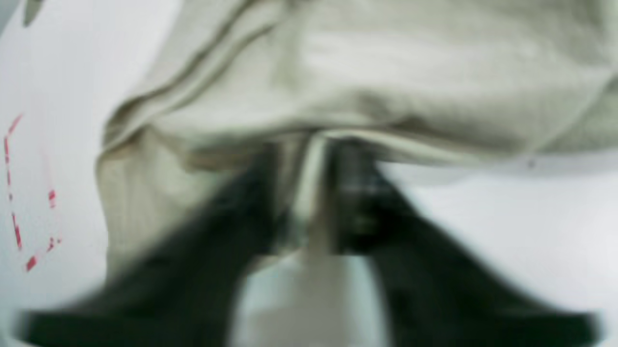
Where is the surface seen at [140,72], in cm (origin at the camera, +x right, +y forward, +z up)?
(-10.9, 16.3, 6.5)

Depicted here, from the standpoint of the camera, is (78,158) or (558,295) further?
(78,158)

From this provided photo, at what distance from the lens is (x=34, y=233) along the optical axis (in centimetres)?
20.3

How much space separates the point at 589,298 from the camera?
7.6 cm

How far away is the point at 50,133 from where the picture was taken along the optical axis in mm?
200

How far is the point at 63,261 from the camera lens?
0.607 feet

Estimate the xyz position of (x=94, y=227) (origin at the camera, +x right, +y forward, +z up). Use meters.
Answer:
(-0.145, 0.172, -0.034)

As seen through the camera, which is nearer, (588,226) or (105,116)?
(588,226)

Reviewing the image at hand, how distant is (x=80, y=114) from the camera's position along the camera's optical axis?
0.184m

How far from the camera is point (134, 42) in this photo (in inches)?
6.50

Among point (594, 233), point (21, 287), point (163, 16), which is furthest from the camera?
point (21, 287)

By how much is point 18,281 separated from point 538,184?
1.161 ft

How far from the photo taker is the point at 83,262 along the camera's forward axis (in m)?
0.175

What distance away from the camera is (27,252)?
0.206 m

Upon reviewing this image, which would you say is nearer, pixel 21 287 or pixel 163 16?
pixel 163 16

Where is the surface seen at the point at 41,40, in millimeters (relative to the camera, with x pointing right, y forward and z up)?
(-229, 215, 114)

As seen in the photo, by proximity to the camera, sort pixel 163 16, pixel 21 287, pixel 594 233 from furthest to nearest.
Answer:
pixel 21 287 > pixel 163 16 > pixel 594 233

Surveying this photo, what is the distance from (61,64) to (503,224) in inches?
11.78

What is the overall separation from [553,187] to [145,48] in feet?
0.698

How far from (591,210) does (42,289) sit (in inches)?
12.71

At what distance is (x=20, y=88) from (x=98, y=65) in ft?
0.390

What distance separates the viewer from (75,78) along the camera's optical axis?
190 mm

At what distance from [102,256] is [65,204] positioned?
0.187 ft
